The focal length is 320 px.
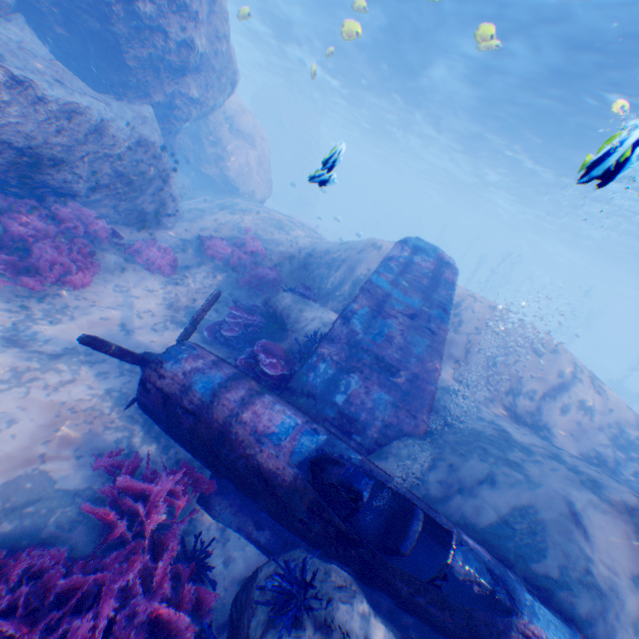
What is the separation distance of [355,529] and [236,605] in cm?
168

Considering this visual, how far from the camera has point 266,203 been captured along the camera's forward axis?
38156 millimetres

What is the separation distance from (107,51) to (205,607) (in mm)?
12801

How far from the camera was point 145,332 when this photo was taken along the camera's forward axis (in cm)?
737

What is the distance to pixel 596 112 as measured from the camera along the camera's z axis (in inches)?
599

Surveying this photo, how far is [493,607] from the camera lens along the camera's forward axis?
3.77 m

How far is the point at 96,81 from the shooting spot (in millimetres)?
9867

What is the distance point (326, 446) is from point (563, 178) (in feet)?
97.7

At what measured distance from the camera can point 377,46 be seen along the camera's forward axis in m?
19.3

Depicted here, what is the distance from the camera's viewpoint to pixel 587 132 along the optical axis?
56.0 feet

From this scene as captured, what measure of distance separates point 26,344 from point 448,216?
8598 centimetres

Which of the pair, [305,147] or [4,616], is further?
[305,147]

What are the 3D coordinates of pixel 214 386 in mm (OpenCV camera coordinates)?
(-1548, 990, 4695)

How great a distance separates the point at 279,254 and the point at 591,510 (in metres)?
11.3

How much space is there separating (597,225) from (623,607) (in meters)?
37.7

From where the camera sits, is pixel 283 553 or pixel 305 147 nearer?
pixel 283 553

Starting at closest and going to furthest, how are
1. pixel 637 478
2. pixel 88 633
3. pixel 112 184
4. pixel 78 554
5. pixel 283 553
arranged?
pixel 88 633
pixel 78 554
pixel 283 553
pixel 637 478
pixel 112 184

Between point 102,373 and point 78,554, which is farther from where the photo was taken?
point 102,373

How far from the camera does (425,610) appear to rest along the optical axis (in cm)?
361

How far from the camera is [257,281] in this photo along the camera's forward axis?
36.7 ft

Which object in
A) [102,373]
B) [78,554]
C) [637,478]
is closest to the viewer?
[78,554]

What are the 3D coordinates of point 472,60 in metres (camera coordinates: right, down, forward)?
(7.70, -13.03, 16.06)

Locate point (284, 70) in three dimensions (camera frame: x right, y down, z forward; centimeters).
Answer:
(-363, -2551, 3272)
